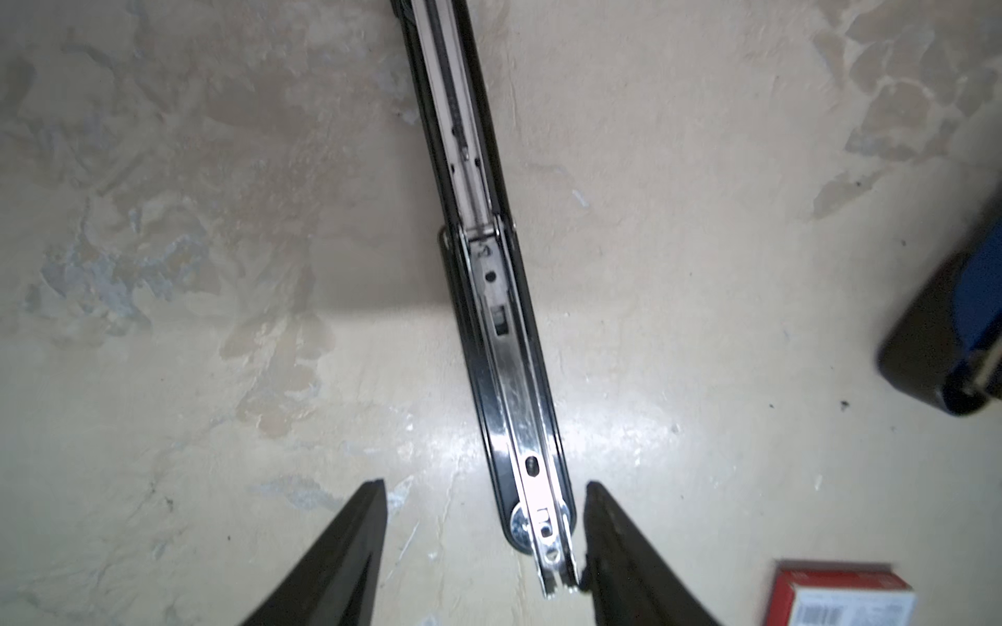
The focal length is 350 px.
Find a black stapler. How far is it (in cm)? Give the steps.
Pixel: (507, 348)
Edge pixels: (452, 302), (527, 286)
Apparent size = √((527 − 452)² + (302 − 286)²) = 77 px
Actual size ≈ 3.0 cm
Depth = focal length × actual size ÷ apparent size = 350 × 3.0 ÷ 77 = 13.6 cm
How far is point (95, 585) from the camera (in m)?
0.167
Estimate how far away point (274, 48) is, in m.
0.135
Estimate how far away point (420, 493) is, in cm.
16.8
